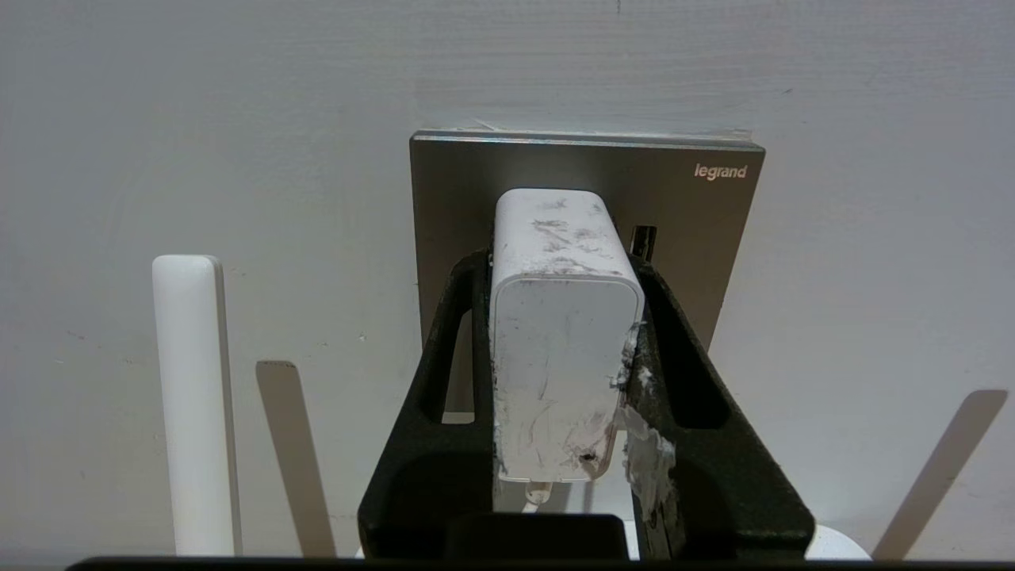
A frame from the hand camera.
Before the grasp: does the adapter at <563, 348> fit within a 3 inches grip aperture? yes
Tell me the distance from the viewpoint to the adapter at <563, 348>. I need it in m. Relative to the camera, the adapter at <563, 348> sits at a depth of 0.102 metres.
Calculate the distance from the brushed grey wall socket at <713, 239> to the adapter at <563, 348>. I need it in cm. In the real scene, the brushed grey wall socket at <713, 239> and the adapter at <563, 348> are separated by 6.1 centimetres, point to point.
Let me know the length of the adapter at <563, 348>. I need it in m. The longest measurement of the adapter at <563, 348> is around 0.070 metres.
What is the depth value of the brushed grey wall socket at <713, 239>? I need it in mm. The distance between the lens and the brushed grey wall socket at <713, 239> is 136 millimetres.
